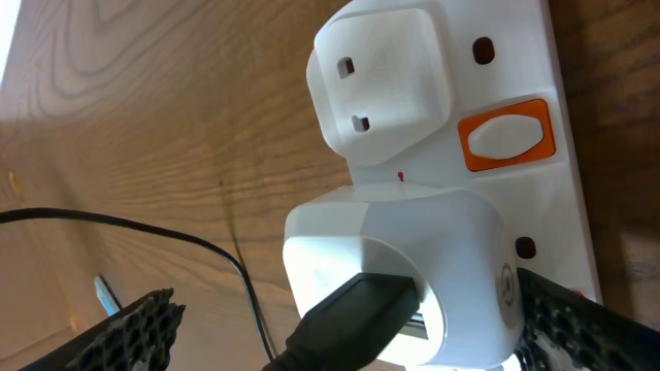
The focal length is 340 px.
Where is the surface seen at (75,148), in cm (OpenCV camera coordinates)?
(-32.6, -4.6, 43.1)

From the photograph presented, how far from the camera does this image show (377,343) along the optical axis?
63 mm

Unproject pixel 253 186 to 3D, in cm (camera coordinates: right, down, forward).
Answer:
(-4.5, 0.1, 20.6)

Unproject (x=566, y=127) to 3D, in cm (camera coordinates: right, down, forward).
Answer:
(6.3, -1.5, 8.8)

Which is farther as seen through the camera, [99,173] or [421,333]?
[99,173]

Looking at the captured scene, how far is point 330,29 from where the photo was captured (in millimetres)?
105

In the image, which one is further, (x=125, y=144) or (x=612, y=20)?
(x=125, y=144)

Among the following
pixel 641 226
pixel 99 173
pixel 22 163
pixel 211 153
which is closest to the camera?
pixel 641 226

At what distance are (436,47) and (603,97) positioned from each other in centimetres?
4.9

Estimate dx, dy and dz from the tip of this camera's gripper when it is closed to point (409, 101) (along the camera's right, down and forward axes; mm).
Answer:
(24, -58, 0)

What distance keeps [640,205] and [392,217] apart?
0.07 metres

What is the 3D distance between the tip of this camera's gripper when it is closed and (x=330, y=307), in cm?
2.6

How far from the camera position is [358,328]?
0.202ft

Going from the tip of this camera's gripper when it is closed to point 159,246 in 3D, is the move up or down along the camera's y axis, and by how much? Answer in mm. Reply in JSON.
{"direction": "down", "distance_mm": 30}

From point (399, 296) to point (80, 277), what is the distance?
0.83 metres

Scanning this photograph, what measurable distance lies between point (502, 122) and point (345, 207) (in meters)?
0.05

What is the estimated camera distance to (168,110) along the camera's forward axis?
0.804 ft

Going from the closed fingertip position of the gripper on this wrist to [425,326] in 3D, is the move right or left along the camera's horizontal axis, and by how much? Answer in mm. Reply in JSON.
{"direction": "right", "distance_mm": 23}

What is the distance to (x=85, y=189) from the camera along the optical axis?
0.46 meters

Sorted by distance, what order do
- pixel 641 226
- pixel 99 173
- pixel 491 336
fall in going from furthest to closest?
pixel 99 173 > pixel 641 226 > pixel 491 336

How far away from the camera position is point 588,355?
0.06m

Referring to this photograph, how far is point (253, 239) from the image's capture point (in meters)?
0.22

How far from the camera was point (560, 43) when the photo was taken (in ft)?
0.30

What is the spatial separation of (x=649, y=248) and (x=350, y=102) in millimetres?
96

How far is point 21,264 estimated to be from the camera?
0.93 meters

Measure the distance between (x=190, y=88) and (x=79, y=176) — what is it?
35.4cm

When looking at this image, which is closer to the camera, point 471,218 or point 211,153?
point 471,218
